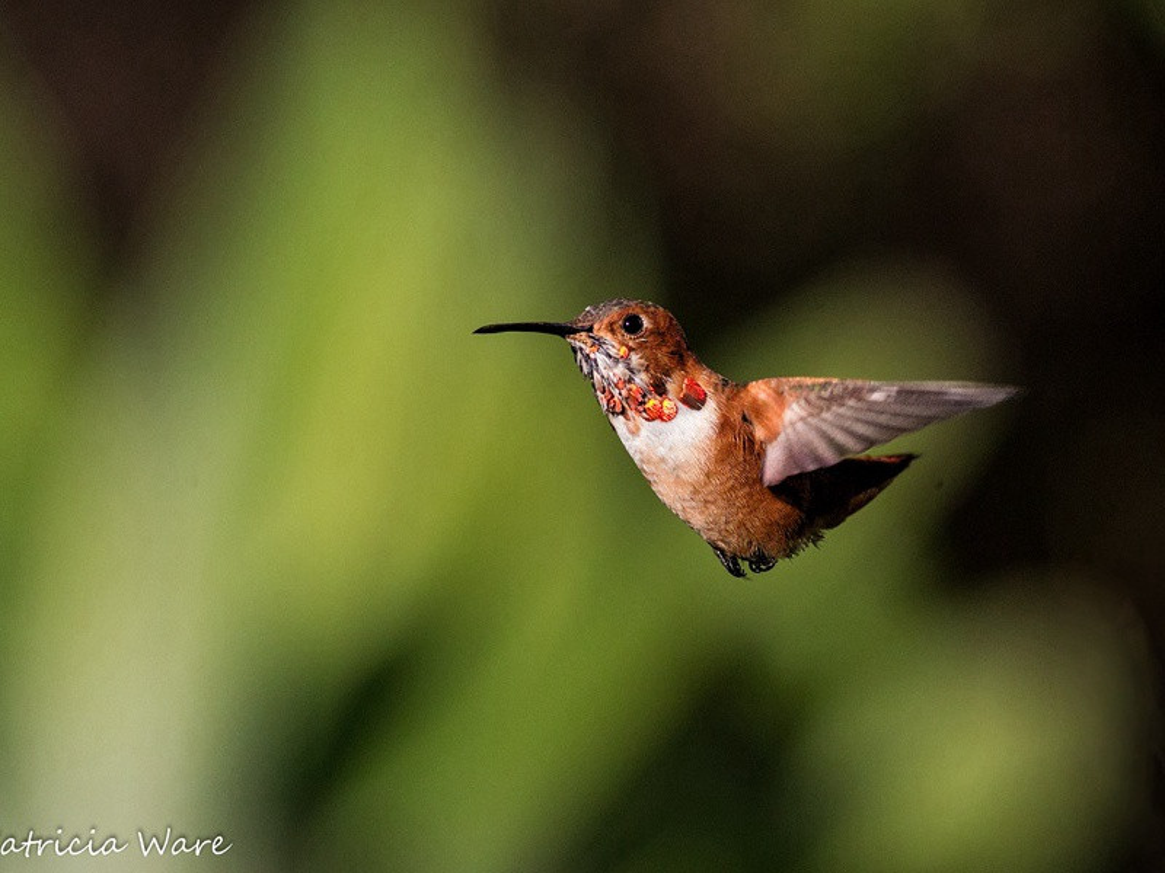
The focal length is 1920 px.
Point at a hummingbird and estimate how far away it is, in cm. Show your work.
Location: (749, 429)
Edges: (478, 329), (897, 473)
Size in the image = √((897 - 478)² + (473 - 329)²) = 443 px
True size ≈ 6.7 cm
Depth = focal length · true size / size in the image = 1920 · 6.7 / 443 = 29.0 cm
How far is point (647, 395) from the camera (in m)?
0.278
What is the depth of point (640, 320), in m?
0.272
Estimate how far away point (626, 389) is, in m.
0.279
